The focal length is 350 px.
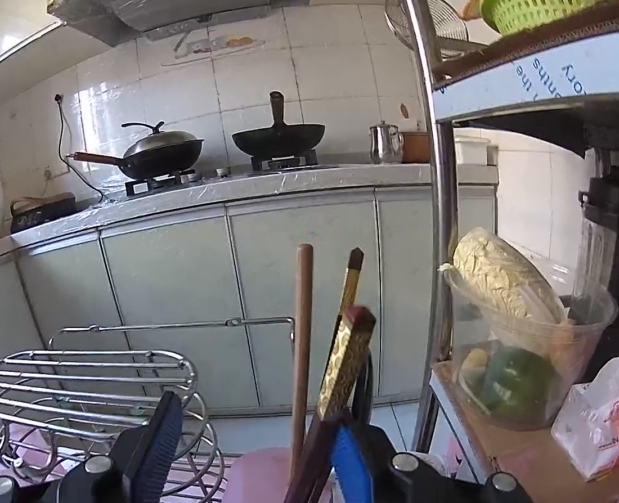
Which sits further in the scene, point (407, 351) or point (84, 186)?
point (84, 186)

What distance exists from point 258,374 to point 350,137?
998 millimetres

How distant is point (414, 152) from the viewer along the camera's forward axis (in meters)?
1.165

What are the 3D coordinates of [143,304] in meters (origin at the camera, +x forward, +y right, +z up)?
(0.935, -0.489, -0.146)

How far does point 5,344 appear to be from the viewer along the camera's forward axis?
0.754 metres

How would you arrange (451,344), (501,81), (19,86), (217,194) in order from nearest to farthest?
(501,81) < (451,344) < (217,194) < (19,86)

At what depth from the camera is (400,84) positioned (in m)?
1.342

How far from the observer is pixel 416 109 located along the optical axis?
122.9 cm

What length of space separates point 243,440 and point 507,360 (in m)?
0.895

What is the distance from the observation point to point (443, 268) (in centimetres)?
41.6

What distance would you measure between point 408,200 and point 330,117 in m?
0.649

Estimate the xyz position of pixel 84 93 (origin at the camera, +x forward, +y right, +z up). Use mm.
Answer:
(1251, -991, 801)

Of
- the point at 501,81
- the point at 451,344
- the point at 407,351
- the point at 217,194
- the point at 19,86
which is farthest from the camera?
the point at 19,86

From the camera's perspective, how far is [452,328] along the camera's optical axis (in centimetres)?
48.0

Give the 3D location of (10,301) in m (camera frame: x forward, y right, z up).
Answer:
(0.812, -0.966, -0.121)

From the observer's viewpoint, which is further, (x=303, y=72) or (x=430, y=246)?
(x=303, y=72)

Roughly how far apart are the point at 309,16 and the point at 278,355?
136.7cm

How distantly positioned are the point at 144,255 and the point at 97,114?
0.902 meters

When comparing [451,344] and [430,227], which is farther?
[430,227]

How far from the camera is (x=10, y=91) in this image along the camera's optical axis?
3.674ft

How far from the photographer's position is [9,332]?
2.569 ft

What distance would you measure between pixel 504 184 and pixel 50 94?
1.903 meters

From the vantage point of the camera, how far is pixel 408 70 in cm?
132.8
